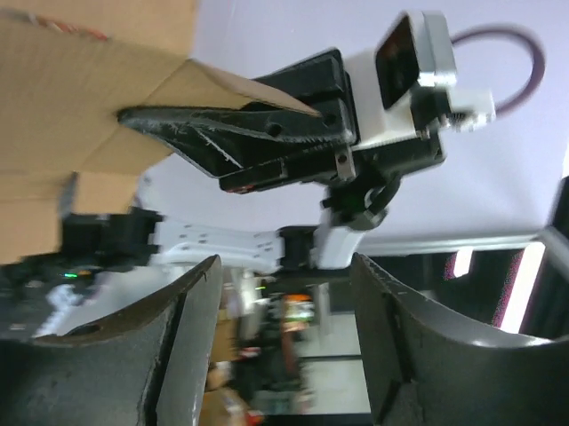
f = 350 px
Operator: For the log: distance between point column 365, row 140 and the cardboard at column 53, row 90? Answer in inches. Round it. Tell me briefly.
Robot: roughly 7 inches
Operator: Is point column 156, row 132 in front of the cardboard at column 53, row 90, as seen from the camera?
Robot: Nope
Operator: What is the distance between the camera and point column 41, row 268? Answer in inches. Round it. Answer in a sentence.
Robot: The depth is 18 inches.
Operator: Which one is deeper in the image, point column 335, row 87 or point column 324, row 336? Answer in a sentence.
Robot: Point column 324, row 336 is further.
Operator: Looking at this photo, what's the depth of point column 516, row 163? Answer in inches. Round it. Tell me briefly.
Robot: About 29 inches.
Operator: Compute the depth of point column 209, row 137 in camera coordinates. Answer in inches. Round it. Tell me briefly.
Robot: 8 inches or so.
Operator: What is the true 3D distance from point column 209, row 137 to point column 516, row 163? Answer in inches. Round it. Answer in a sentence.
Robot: It's about 30 inches.
